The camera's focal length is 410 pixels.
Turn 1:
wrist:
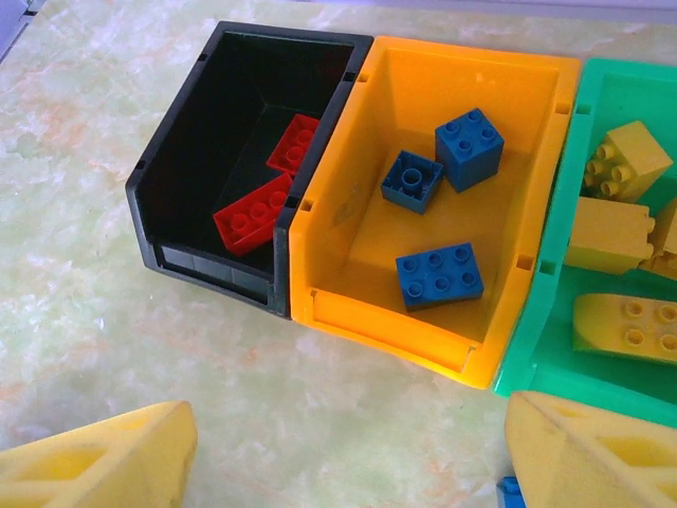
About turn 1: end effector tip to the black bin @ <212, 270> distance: 0.200 m
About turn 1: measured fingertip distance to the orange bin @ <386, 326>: 0.138 m
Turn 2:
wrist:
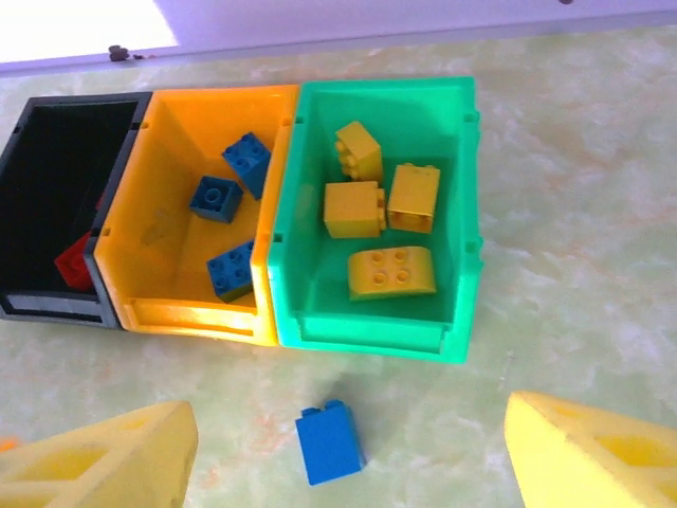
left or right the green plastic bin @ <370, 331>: right
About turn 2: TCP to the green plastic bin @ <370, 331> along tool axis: 0.145 m
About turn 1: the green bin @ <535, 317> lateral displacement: right: 0.086 m
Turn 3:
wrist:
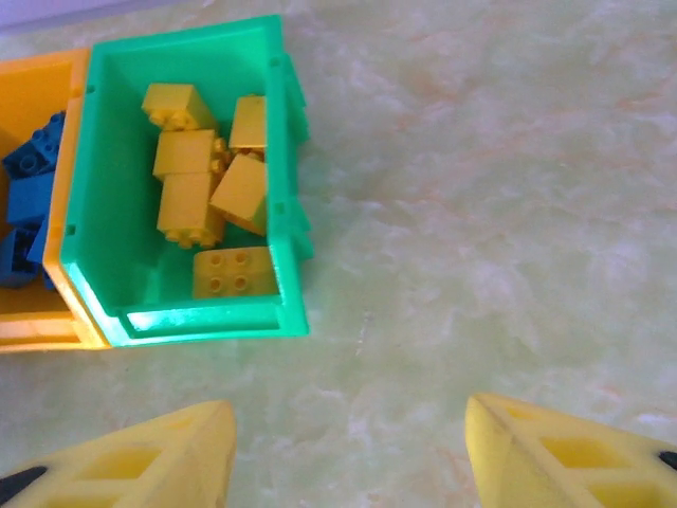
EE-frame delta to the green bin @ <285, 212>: left: 0.029 m, then up: 0.006 m, then forward: 0.124 m
